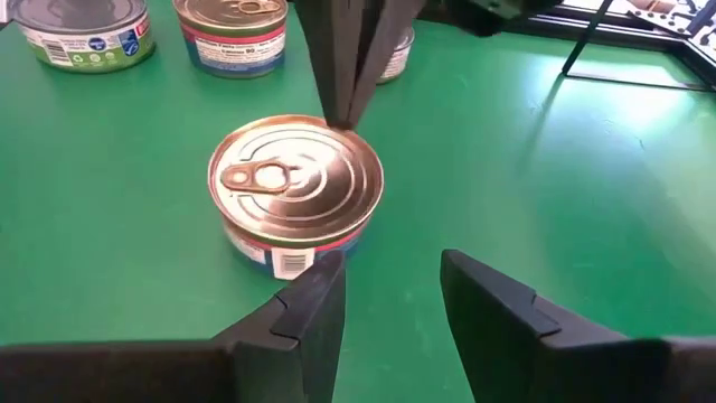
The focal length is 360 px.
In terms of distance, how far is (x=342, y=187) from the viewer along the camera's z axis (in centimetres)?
17.2

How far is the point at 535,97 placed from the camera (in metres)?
0.355

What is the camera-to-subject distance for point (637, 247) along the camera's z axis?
24.6 centimetres

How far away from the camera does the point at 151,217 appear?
0.201 meters

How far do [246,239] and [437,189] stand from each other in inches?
5.49

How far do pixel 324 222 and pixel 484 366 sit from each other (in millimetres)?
97

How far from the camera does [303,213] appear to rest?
16.1cm

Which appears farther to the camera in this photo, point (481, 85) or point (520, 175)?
point (481, 85)

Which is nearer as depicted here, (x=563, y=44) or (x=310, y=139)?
(x=310, y=139)

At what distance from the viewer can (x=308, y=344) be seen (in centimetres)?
6.2

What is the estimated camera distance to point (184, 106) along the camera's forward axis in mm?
264

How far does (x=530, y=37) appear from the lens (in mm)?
447

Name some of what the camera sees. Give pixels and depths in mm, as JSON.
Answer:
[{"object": "pull-tab lid", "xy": [295, 187], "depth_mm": 167}]

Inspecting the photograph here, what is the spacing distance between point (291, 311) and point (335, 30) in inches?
4.12

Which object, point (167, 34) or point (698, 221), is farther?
point (167, 34)

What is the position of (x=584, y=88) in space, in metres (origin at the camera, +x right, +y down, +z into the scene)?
(0.233, -0.119, 0.383)

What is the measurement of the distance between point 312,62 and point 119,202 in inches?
5.68

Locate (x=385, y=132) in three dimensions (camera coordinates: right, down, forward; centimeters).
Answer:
(1.6, -5.3, 28.2)
